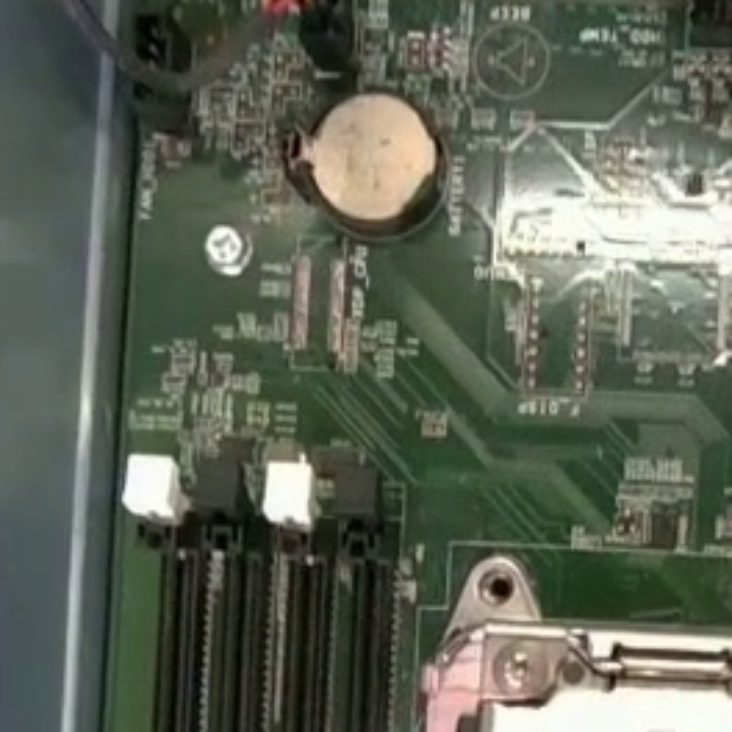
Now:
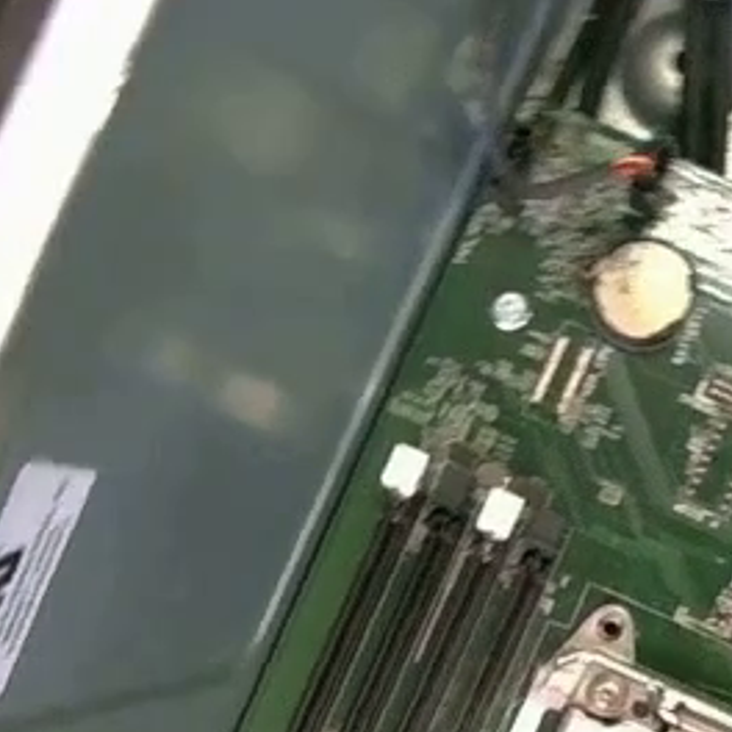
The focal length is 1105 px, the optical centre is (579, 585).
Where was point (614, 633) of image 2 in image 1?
[504, 592]
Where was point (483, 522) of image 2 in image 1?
[273, 512]
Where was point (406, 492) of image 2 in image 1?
[167, 512]
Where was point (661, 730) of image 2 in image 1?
[607, 687]
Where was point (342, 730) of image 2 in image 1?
out of view
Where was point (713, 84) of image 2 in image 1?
out of view
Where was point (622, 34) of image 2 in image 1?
out of view
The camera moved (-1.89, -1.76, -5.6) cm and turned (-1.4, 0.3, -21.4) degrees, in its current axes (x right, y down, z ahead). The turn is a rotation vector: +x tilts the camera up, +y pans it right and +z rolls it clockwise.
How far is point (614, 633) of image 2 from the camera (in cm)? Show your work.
In image 1: (504, 592)
Lens distortion: small
With the camera's turn undone = (504, 592) rotated by (1.4, -0.3, 21.4) degrees = (506, 537)
Shift in x = 506 − 614 = -108 px
Pixels from centre = 506 − 579 = -73 px
Depth = (focal length × move right − pixels from centre × move ahead) / shift = (1105 × (-1.89) − (-73) × (-5.6)) / (-108) = (-2088.45 − 408.8) / (-108) = -2497.25 / (-108) = 23.1 cm
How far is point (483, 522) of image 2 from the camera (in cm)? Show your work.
In image 1: (273, 512)
Lens distortion: small
With the camera's turn undone = (273, 512) rotated by (1.4, -0.3, 21.4) degrees = (319, 377)
Shift in x = 319 − 483 = -164 px
Pixels from centre = 319 − 579 = -260 px
Depth = (focal length × move right − pixels from centre × move ahead) / shift = (1105 × (-1.89) − (-260) × (-5.6)) / (-164) = (-2088.45 − 1456) / (-164) = -3544.45 / (-164) = 21.6 cm
